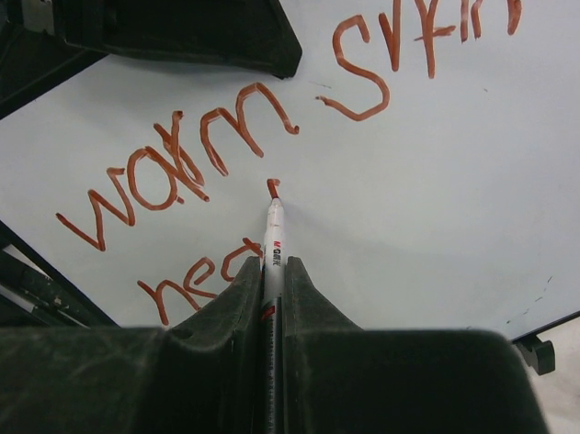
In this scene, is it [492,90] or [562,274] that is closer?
[492,90]

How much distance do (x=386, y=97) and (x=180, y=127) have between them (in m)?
0.090

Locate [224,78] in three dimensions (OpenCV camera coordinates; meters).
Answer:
(-0.026, -0.056, 0.145)

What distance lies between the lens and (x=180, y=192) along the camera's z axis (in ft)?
0.545

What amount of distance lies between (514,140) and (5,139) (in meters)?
0.228

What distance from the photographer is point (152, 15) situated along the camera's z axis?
0.375ft

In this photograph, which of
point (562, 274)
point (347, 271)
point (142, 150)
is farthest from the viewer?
point (562, 274)

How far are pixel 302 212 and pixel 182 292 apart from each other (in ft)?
0.259

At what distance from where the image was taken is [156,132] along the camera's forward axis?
0.152 metres

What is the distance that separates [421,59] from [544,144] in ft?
0.272

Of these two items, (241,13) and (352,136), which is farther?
(352,136)

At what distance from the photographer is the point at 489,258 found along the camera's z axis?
21.0 cm

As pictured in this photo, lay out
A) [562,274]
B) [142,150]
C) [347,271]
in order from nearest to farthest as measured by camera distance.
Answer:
[142,150] → [347,271] → [562,274]

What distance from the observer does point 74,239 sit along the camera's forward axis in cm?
17.1

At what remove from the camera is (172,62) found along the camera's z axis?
0.140m

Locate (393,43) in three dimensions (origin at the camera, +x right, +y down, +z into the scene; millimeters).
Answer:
(43, -71, 147)

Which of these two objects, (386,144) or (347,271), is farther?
(347,271)

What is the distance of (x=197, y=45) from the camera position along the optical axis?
4.84 inches

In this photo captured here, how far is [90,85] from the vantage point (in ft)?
0.460

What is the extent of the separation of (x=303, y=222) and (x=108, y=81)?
104 millimetres

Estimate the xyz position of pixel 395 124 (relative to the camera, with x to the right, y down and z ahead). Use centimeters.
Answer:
(4.8, -4.2, 16.3)

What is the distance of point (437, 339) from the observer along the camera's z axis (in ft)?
0.114

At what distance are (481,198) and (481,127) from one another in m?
0.040
